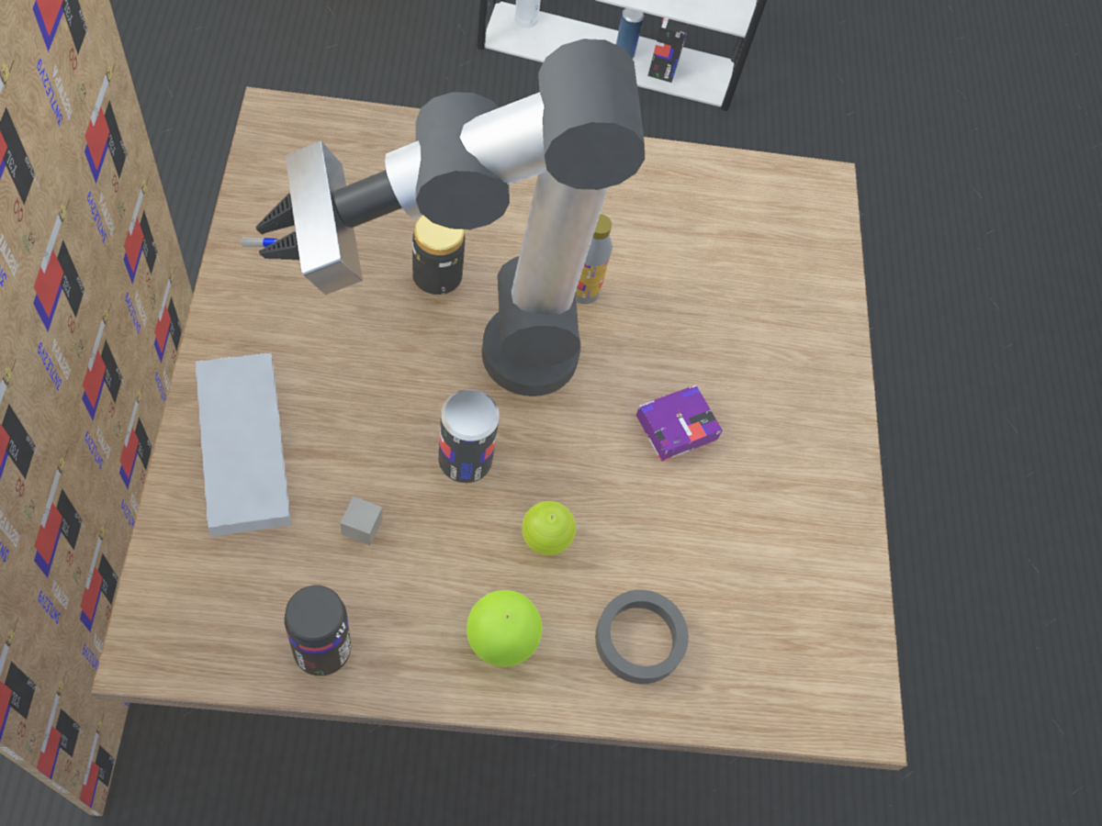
camera distance: the point at (456,443) less than the point at (103,93)? Return a boolean.

True

Give me the range from the camera to the box at (679,422). A rough figure will do.

1.4 meters

Estimate depth: the can at (467,435). A rough figure will do.

1.3 meters

Of the point at (532,87) and the point at (26,688), is the latter farther from the camera? Return a boolean.

False

